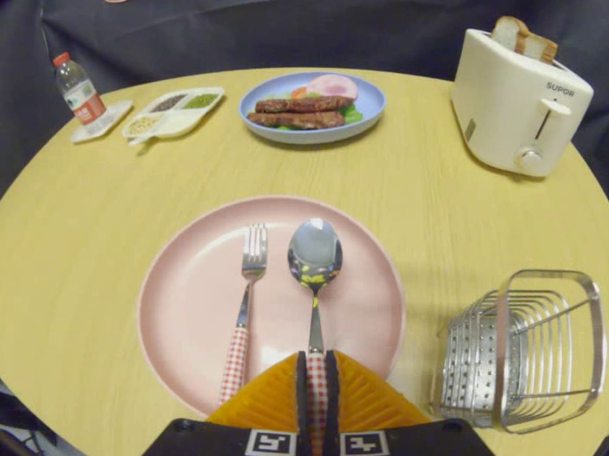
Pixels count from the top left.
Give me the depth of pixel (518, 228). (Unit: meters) Roughly 0.243 m.
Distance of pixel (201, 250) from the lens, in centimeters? Roughly 23.4 cm.
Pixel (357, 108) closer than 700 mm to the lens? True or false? True.
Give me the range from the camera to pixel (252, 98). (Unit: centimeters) Roughly 37.0 cm.
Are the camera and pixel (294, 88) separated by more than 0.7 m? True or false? False.
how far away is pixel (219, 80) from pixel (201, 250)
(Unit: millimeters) Roughly 452 mm.
